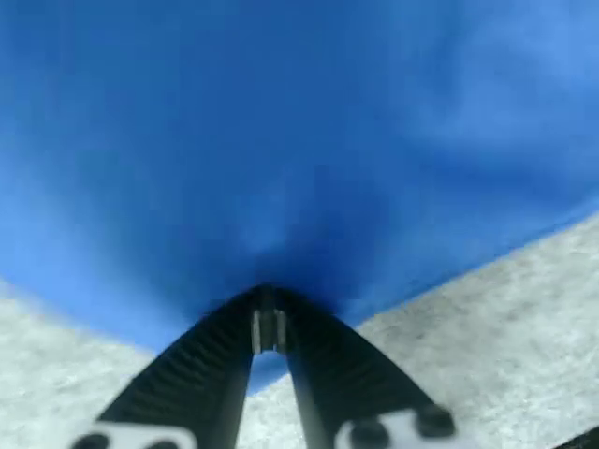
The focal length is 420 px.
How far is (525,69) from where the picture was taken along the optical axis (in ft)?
0.376

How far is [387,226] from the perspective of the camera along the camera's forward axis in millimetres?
138

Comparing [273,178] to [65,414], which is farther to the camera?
[65,414]

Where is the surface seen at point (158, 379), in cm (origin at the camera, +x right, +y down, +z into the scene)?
(-3.0, 3.3, 9.2)

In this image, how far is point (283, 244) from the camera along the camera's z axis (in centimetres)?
13.2

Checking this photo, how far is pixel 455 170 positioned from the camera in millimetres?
129

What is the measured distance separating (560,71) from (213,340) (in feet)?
0.384

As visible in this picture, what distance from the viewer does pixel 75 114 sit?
0.358 ft

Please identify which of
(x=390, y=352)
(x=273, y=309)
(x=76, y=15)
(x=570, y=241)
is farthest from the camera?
(x=390, y=352)

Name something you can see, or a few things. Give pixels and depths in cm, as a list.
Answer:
- blue shirt [299, 140]: 12.0 cm

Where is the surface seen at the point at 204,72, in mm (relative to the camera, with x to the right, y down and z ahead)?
(-24, -39, 108)

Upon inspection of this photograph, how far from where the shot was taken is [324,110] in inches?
4.57

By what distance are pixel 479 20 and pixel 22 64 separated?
0.372 feet

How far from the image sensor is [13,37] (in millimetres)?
99

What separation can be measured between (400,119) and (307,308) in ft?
0.195

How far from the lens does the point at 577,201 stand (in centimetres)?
13.8

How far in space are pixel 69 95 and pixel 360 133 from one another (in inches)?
3.03

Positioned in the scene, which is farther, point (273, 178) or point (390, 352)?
point (390, 352)
